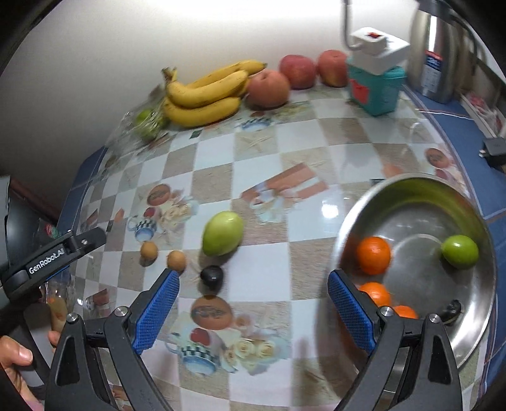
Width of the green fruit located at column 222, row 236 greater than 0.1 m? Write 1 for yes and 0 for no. 0
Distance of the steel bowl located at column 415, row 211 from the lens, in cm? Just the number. 17
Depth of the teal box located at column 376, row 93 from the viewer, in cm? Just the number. 20
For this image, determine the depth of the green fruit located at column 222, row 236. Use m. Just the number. 0.19
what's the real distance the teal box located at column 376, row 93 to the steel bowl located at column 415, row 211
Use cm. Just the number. 18
